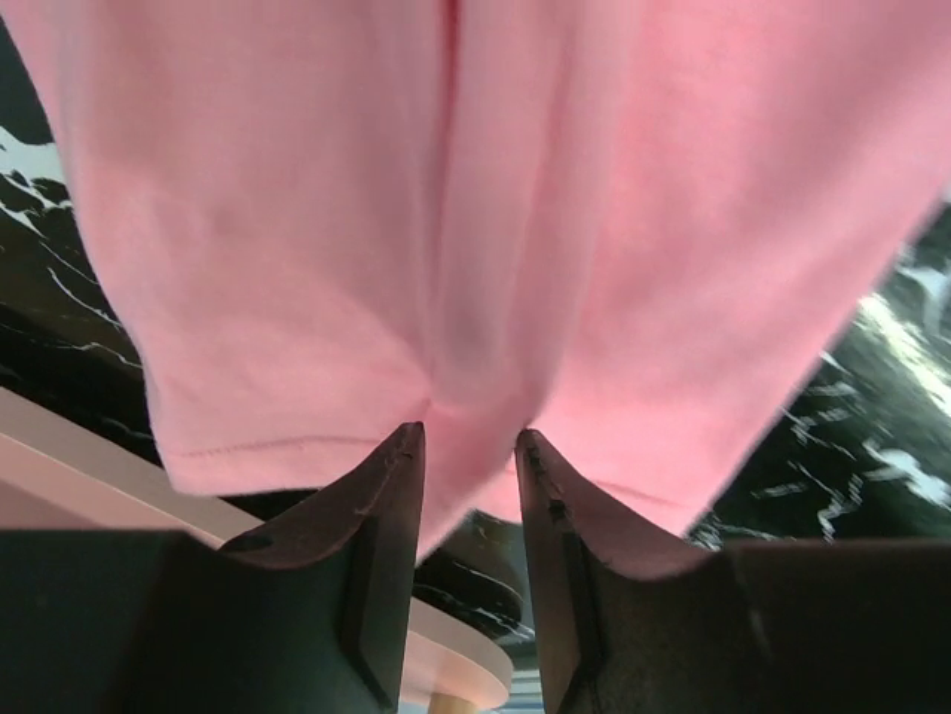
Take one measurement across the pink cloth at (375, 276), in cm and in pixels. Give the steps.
Real span ~ 17.7 cm
Edges: (98, 276), (877, 276)
Apparent span = 877 - 98 = 779 px
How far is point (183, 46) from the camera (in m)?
0.109
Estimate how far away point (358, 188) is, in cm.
12.3
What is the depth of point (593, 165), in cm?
10.3
